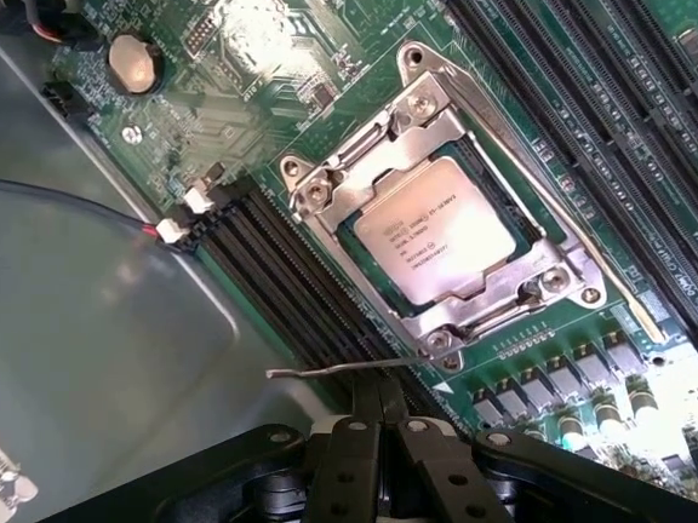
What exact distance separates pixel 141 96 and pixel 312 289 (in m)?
0.098

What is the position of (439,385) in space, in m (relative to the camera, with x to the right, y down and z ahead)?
(0.036, 0.050, 0.193)

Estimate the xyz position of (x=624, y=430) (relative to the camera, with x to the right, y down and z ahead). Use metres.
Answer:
(0.100, 0.062, 0.174)

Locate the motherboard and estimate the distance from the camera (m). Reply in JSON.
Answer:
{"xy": [256, 49], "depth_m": 0.160}

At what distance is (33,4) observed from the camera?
0.147 meters

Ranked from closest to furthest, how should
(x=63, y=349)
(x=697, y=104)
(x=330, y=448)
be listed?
(x=330, y=448) < (x=697, y=104) < (x=63, y=349)

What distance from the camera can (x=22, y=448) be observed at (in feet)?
0.410

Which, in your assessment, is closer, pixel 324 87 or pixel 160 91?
pixel 324 87

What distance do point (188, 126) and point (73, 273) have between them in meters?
0.068

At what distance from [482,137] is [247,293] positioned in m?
0.111

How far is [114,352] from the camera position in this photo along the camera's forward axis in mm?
158

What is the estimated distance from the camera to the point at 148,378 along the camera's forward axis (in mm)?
162

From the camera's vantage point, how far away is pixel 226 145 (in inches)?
7.03

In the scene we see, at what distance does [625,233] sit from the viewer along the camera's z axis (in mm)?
144

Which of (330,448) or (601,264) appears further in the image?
(601,264)

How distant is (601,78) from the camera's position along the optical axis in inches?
5.12

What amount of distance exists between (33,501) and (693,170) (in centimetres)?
19.7

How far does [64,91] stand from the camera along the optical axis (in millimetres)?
186
